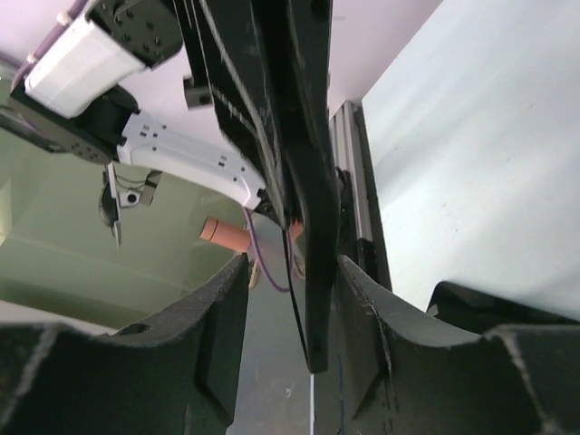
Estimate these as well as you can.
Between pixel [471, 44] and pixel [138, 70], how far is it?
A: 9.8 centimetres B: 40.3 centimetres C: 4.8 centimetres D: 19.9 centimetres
B
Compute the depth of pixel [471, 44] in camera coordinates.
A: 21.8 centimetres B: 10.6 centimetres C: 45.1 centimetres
C
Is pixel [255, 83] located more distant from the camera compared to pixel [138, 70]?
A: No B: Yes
A
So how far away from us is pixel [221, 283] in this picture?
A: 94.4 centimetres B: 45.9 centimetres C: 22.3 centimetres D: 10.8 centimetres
D
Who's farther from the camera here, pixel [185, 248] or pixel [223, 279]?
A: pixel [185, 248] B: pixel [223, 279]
A
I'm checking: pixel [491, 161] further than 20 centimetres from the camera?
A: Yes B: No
A
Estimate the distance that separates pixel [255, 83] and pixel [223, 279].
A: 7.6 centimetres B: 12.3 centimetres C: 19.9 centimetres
A
